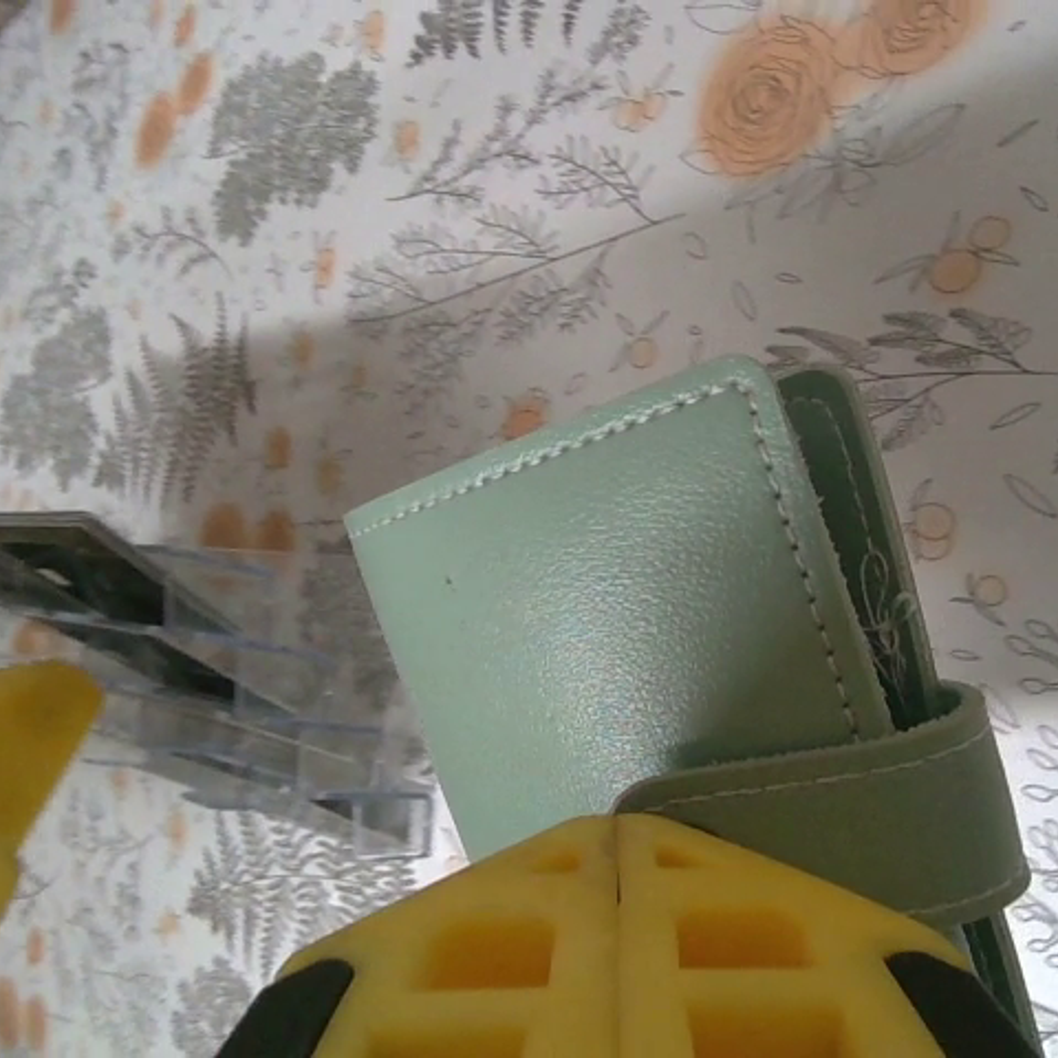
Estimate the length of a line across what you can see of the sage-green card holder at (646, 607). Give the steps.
Physical size ≈ 6.7 cm
Edges: (473, 856), (933, 670)
Apparent size = √((933 - 473)² + (856 - 670)²) = 496 px
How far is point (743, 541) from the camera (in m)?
0.09
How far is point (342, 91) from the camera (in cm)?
35.5
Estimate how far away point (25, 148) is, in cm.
55.8
